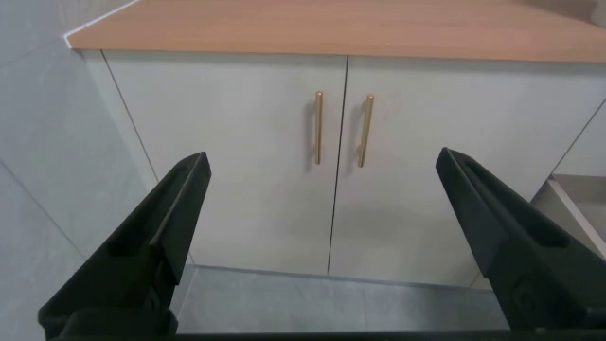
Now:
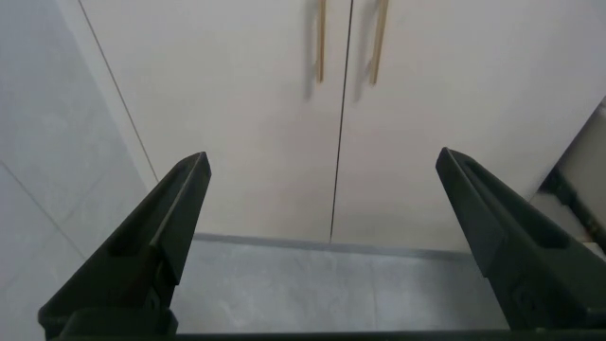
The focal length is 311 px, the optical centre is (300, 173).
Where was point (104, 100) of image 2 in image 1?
[134, 165]
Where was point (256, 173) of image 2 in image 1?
[262, 221]
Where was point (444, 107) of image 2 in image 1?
[421, 179]
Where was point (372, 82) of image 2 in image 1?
[360, 165]
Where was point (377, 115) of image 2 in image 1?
[365, 182]
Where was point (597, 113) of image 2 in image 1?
[548, 185]
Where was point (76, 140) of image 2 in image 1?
[113, 204]
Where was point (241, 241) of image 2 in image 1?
[248, 269]
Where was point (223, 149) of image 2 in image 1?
[235, 203]
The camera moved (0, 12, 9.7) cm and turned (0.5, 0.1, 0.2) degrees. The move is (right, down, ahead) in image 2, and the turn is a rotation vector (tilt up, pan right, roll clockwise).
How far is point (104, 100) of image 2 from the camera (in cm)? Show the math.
In image 1: (134, 165)
Lens distortion: small
Without the rotation = (134, 165) rotated by (-0.5, -0.1, -0.2) degrees = (133, 168)
Shift in y = 168 - 100 = 68 px
Pixels from centre = 168 - 173 = -5 px
Depth = (focal length × move down - pixels from centre × move ahead) / shift = (311 × 12 - (-5) × 9.7) / 68 = (3732 - (-48.5)) / 68 = 3780.5 / 68 = 55.6 cm
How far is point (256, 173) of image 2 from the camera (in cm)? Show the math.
In image 1: (262, 221)
Lens distortion: small
Without the rotation = (262, 221) rotated by (-0.5, -0.1, -0.2) degrees = (262, 224)
Shift in y = 224 - 173 = 51 px
Pixels from centre = 224 - 173 = 51 px
Depth = (focal length × move down - pixels from centre × move ahead) / shift = (311 × 12 - 51 × 9.7) / 51 = (3732 - 494.7) / 51 = 3237.3 / 51 = 63.5 cm
